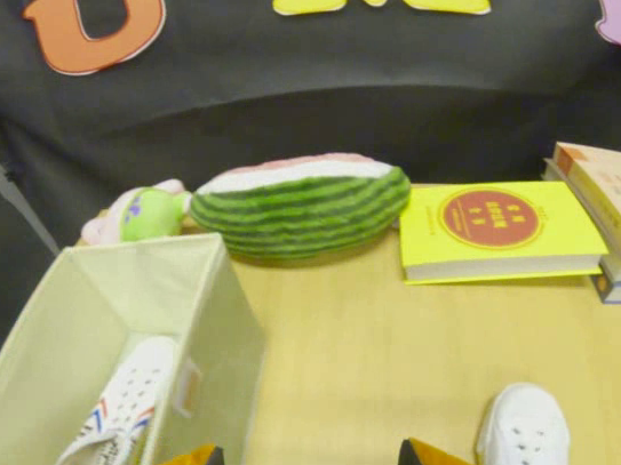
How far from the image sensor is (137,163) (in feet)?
2.299

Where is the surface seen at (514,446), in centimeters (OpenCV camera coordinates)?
(17.6, 19.5, 22.3)

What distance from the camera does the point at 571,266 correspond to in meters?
0.371

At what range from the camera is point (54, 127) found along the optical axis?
62.4 centimetres

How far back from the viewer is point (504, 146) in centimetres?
63.6

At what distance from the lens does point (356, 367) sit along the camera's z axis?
1.161ft

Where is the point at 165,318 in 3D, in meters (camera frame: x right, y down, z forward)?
(-0.165, 0.105, 0.382)

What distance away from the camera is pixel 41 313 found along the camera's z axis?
0.944 feet

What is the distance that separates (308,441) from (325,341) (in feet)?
0.432

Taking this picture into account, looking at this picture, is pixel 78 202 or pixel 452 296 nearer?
pixel 452 296

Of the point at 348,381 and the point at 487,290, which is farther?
the point at 487,290

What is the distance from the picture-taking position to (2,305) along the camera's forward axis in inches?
25.36

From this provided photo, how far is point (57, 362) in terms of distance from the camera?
29.3cm

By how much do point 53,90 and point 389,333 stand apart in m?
0.810

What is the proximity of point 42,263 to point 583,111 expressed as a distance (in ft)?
4.309

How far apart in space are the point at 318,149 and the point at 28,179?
2.318 feet

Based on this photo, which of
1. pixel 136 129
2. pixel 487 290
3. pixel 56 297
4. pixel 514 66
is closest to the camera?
pixel 56 297

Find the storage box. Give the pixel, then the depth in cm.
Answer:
(26, 391), 24.1 cm

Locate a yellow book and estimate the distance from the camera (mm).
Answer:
(498, 229), 431 mm

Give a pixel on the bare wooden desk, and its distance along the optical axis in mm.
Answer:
[358,368], 352 mm

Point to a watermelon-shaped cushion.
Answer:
(301, 208)
